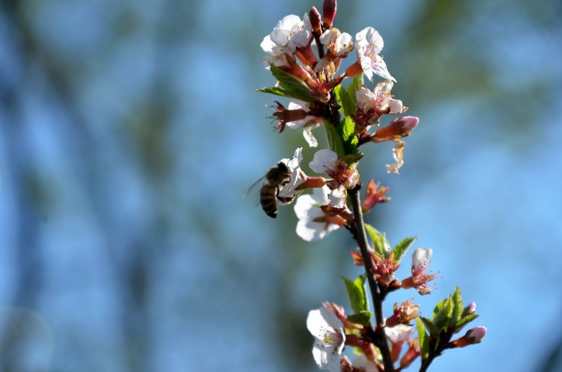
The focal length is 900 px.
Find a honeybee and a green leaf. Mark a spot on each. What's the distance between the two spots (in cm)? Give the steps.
Honeybee: pixel (273, 188), depth ≈ 21.8 cm
Green leaf: pixel (288, 86), depth ≈ 18.7 cm
Gap across the image ≈ 2.1 cm
Depth gap = 21.8 − 18.7 = 3.1 cm
Total distance = √(gap across the image² + depth gap²) = √(2.1² + 3.1²) = 3.7 cm
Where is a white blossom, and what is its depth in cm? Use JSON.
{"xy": [371, 54], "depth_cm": 19.2}
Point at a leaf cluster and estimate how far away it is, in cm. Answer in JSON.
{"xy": [442, 324], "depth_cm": 17.6}
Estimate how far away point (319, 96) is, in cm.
18.1
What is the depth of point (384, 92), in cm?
19.0
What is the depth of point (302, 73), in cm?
18.8
